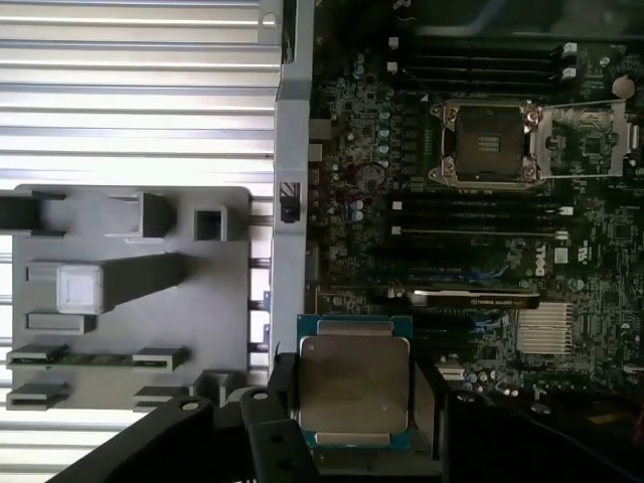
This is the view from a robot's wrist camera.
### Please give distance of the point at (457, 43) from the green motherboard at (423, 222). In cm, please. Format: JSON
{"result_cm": 15.8}

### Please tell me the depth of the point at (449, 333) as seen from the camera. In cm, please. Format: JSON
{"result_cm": 34.8}

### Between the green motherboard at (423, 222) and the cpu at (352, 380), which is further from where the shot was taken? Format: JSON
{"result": "green motherboard"}

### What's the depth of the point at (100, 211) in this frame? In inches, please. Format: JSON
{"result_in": 14.3}

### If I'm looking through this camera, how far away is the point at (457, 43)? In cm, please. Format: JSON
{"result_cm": 34.2}

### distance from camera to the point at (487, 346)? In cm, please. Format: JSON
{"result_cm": 34.9}

